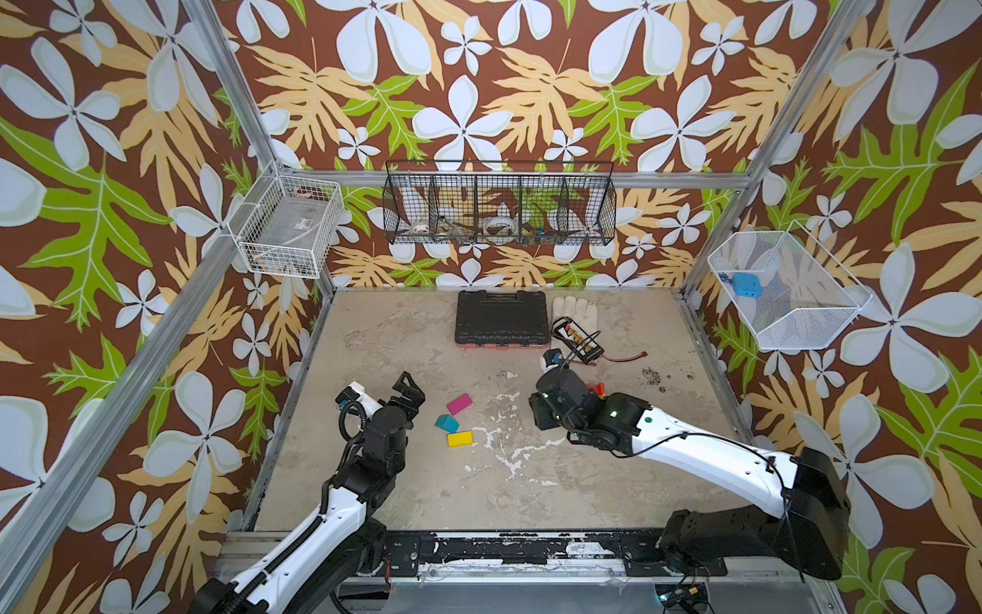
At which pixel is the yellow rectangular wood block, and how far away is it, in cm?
(454, 439), 90.7 cm
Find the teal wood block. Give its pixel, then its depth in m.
(447, 422), 0.914 m
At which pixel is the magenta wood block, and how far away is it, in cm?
(464, 402), 97.0 cm
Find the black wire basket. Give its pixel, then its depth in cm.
(446, 201), 99.0 cm
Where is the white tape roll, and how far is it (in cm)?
(498, 225), 100.6 cm
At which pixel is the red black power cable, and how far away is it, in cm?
(644, 353), 107.0 cm
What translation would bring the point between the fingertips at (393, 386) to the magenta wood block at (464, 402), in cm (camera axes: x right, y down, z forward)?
14.6, 6.4, 14.3
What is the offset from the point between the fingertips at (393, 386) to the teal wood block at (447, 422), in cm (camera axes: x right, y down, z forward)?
10.9, 10.3, 8.8
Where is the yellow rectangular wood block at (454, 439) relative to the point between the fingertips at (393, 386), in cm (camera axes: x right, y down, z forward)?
12.7, 14.2, 8.1
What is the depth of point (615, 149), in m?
0.903
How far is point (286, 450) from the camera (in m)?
0.902
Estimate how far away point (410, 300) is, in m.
1.211
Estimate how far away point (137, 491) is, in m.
0.571
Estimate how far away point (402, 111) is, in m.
0.835
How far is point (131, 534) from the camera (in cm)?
56.1
